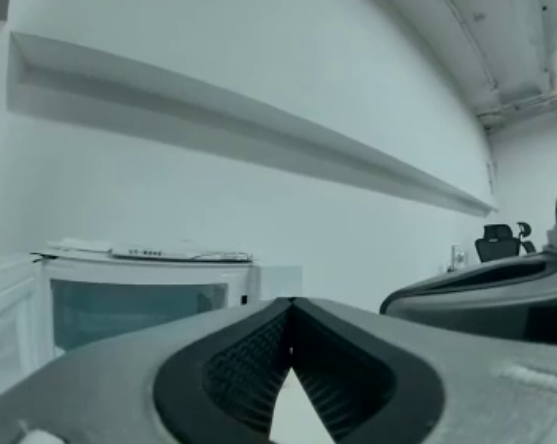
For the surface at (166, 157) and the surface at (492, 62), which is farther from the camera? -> the surface at (492, 62)
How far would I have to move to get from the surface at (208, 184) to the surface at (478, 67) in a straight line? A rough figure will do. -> 3.5 m
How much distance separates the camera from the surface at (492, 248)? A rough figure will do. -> 1.9 m
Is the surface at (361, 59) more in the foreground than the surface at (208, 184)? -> no
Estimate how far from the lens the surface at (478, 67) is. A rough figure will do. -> 2.0 m
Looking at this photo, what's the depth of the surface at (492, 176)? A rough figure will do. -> 3.1 m
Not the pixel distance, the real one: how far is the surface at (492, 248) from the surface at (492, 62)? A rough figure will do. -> 2.4 m
